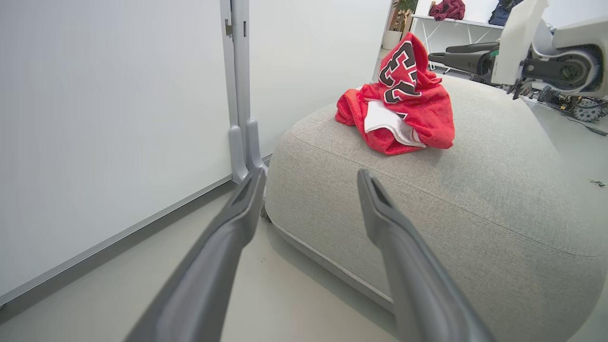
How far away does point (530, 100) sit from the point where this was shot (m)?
2.387 meters.
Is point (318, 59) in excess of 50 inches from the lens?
No.
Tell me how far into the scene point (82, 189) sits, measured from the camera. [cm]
41.9 centimeters.
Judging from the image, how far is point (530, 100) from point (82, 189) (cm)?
354.5 centimeters.
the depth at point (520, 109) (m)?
0.685 meters.
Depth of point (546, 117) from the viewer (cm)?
194.7 centimeters.
